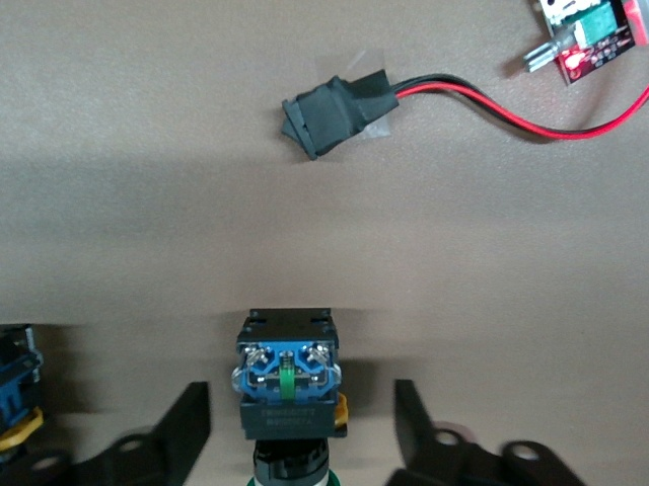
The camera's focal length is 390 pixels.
the black connector near (335,102) vertical displacement from gripper boresight, wrist camera ... Up by 11.2 cm
the green-capped button near (289,380) camera distance ... 13.4 cm
the black connector near (335,102) sideways distance from gripper ... Right by 1.3 cm
side offset from the jaws to the green-capped button near (289,380) ... Left by 0.3 cm
